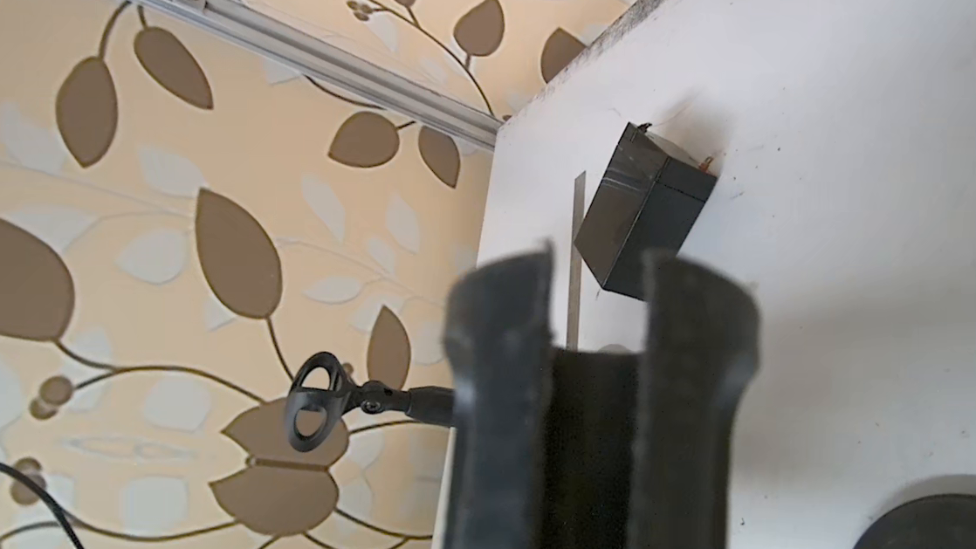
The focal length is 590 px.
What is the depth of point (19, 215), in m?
0.603
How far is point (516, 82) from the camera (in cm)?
73.4
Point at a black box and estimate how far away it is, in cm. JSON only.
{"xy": [652, 195], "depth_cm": 39.7}
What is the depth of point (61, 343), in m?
0.611
